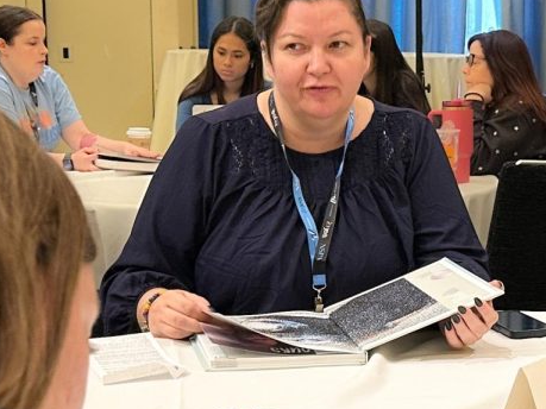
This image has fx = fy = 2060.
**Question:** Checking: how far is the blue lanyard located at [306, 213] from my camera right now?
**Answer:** 2.69m

